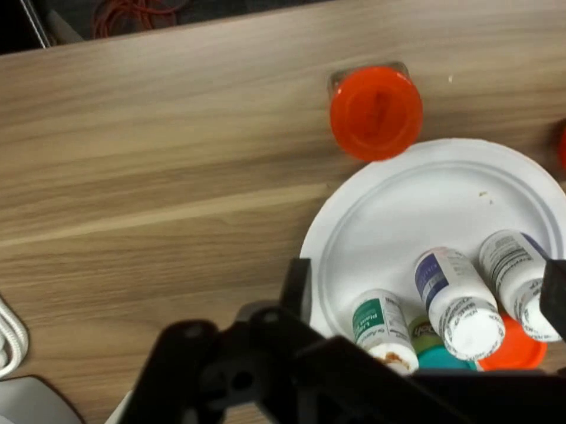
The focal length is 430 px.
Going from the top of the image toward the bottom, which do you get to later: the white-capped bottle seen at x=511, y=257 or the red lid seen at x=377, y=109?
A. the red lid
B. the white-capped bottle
B. the white-capped bottle
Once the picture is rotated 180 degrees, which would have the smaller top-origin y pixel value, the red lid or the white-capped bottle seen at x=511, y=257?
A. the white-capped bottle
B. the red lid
A. the white-capped bottle
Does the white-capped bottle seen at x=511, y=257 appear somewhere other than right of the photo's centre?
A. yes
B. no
B. no
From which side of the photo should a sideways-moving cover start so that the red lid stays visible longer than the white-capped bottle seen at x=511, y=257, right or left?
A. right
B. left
A. right
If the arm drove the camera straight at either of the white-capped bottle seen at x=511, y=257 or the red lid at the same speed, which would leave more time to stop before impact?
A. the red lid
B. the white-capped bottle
B. the white-capped bottle
